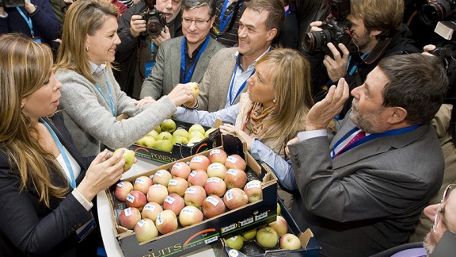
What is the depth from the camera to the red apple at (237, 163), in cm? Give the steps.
Edges: (224, 163), (246, 163)
Physical size across the line of sight ≈ 11.0 cm
Size in the image = 246 − 224 = 22 px
Focal length ≈ 370 px
Depth = focal length × physical size ÷ size in the image = 370 × 11.0 ÷ 22 = 185.0 cm
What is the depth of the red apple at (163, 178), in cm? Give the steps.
Edges: (152, 177), (172, 177)
Physical size across the line of sight ≈ 9.8 cm
Size in the image = 172 − 152 = 20 px
Depth = focal length × physical size ÷ size in the image = 370 × 9.8 ÷ 20 = 181.3 cm
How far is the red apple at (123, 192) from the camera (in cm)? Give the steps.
Edges: (123, 180), (123, 201)
Physical size across the line of sight ≈ 10.1 cm
Size in the image = 201 − 180 = 21 px
Depth = focal length × physical size ÷ size in the image = 370 × 10.1 ÷ 21 = 178.0 cm
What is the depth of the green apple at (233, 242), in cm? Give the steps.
Edges: (224, 241), (243, 241)
Physical size across the line of sight ≈ 8.7 cm
Size in the image = 243 − 224 = 19 px
Depth = focal length × physical size ÷ size in the image = 370 × 8.7 ÷ 19 = 169.4 cm
